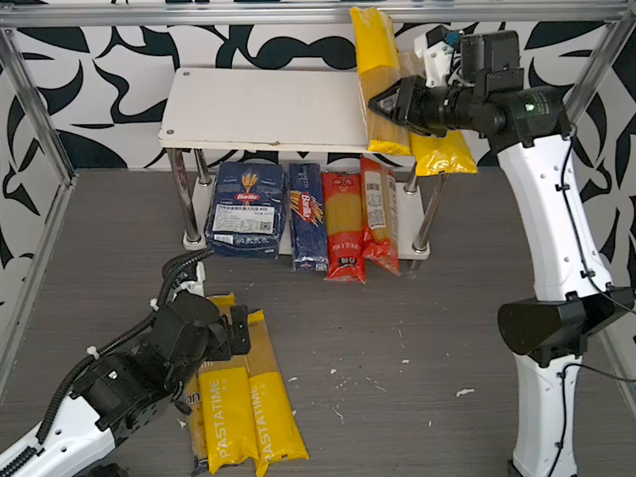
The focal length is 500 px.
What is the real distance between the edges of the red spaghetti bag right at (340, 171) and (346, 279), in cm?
26.7
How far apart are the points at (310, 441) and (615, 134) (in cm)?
84.1
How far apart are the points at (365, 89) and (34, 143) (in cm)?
79.2
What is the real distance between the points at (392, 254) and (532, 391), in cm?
37.2
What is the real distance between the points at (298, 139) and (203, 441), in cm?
50.5
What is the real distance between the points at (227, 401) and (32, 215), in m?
0.657
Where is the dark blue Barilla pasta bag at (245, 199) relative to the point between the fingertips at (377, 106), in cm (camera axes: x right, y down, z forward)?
-22.4, 13.7, 21.0
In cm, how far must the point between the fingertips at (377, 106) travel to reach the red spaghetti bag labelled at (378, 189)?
29.4
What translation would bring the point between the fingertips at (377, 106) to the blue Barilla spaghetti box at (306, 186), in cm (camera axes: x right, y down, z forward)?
-10.0, 10.6, 27.9
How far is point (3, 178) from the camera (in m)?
1.018
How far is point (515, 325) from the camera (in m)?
0.602
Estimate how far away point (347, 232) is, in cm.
100.1
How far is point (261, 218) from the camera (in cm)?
97.2
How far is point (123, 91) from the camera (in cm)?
110.3
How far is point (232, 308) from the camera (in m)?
0.698
